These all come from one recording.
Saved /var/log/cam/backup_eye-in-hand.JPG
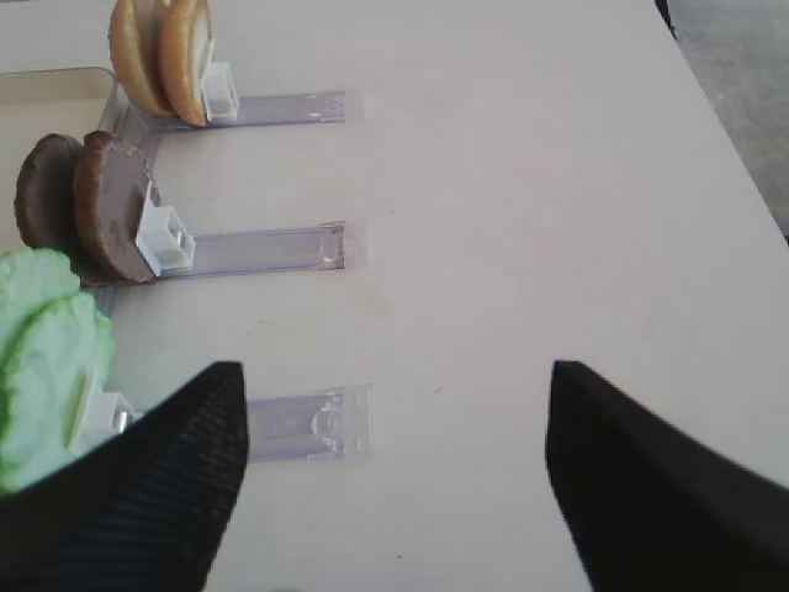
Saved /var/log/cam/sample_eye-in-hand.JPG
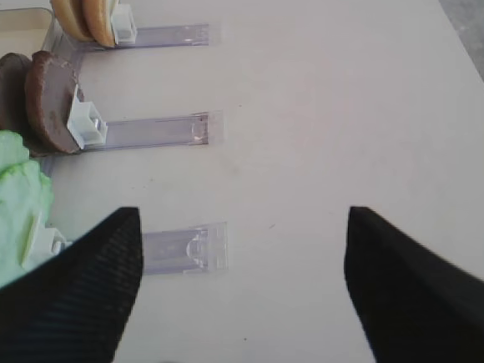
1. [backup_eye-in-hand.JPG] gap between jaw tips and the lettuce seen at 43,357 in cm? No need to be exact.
Close to 21 cm.
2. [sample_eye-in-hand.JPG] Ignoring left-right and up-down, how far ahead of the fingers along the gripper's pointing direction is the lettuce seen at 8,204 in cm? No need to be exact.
Something like 13 cm.
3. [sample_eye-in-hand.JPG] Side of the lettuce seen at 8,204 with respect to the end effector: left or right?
I'd say left.
